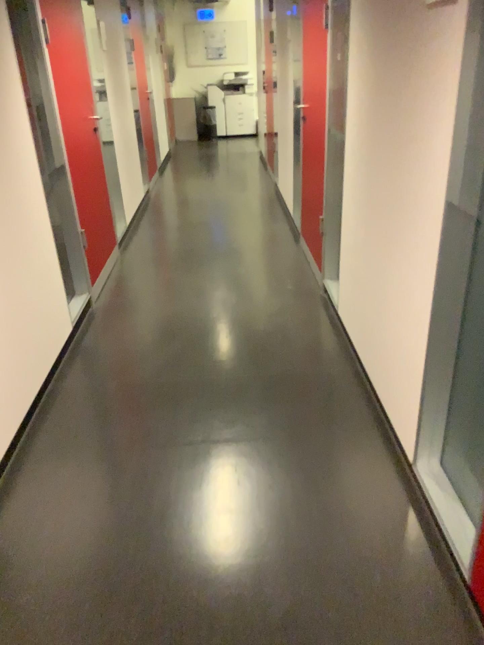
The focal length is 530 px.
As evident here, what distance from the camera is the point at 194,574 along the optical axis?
5.24ft

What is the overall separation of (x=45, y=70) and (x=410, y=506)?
2.69 m

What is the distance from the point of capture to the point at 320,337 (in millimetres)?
2912

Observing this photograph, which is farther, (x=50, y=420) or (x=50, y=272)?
(x=50, y=272)

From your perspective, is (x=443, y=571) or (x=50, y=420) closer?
(x=443, y=571)

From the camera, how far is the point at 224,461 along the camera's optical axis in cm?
204

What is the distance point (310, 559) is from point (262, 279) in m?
2.33

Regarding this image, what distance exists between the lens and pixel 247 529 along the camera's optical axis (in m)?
1.75

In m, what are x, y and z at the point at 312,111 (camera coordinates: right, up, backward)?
(0.46, 1.31, -3.38)

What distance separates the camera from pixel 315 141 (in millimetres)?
3350

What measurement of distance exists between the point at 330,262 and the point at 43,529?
2.15m

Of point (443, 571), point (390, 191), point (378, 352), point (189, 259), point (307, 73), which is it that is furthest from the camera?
point (189, 259)

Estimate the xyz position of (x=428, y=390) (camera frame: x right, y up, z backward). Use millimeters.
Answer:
(601, -241, -1698)

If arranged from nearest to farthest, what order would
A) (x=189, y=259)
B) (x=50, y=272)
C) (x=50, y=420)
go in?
1. (x=50, y=420)
2. (x=50, y=272)
3. (x=189, y=259)

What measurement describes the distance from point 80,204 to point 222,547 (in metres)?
2.42

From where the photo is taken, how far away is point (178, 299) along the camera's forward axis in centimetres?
347

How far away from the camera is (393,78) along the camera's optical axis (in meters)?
1.82

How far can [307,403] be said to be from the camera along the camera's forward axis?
2375 mm

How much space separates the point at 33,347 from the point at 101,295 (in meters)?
1.29

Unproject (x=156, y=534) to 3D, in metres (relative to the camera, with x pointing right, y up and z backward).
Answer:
(-0.28, -0.72, -1.74)

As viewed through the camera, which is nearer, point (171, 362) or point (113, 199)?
point (171, 362)

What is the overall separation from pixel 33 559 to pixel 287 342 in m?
1.64

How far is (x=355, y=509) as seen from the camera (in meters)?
1.80
